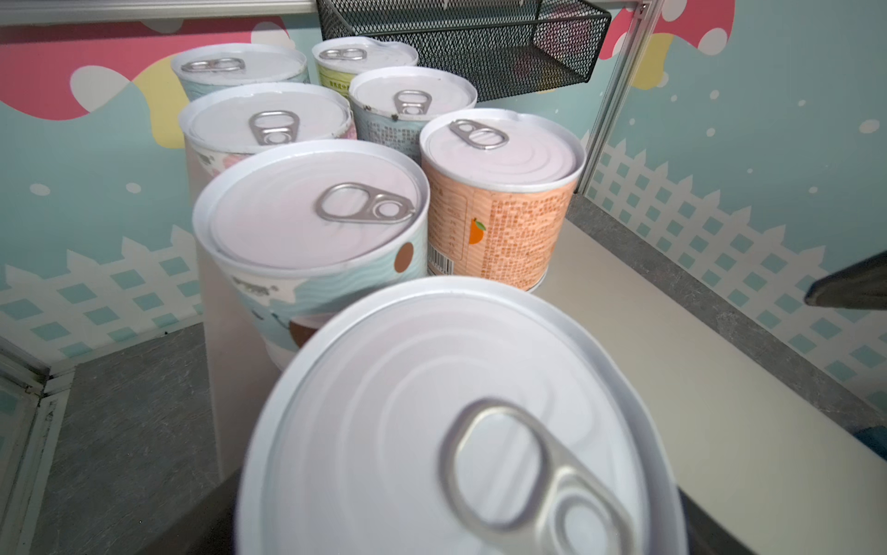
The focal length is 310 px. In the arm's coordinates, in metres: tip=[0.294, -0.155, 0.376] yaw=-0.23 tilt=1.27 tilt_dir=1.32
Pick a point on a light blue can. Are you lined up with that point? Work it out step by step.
Light blue can: at (214, 68)
Where the gripper would land if lowered straight down: (447, 447)
Error right in the image ≈ -0.142 m
Error up in the image ≈ 0.182 m
Image right, in the arm's axes = (cos(yaw), sin(yaw)) = (cos(-0.23), sin(-0.23)) = (0.974, -0.228)
Image up, in the arm's axes = (-sin(yaw), cos(yaw)) = (0.228, 0.974)
Move = error right × image right + error up × image up = -0.142 × (0.974, -0.228) + 0.182 × (0.228, 0.974) = (-0.097, 0.210) m
Target = tip + move = (0.294, -0.155) + (-0.097, 0.210) = (0.197, 0.055) m
Length of the move = √((-0.097)² + 0.210²) = 0.231 m
Lined up (within 0.02 m)? 0.231 ≥ 0.02, so no
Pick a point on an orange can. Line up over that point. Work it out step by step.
Orange can: at (503, 163)
Where the gripper would land if lowered straight down: (447, 447)
Error right in the image ≈ 0.023 m
Error up in the image ≈ 0.092 m
Image right, in the arm's axes = (cos(yaw), sin(yaw)) = (cos(-0.23), sin(-0.23)) = (0.974, -0.228)
Image up, in the arm's axes = (-sin(yaw), cos(yaw)) = (0.228, 0.974)
Move = error right × image right + error up × image up = 0.023 × (0.974, -0.228) + 0.092 × (0.228, 0.974) = (0.043, 0.084) m
Target = tip + move = (0.294, -0.155) + (0.043, 0.084) = (0.337, -0.071) m
Length of the move = √(0.043² + 0.084²) = 0.094 m
Lined up before the move (within 0.02 m)? 0.094 ≥ 0.02, so no
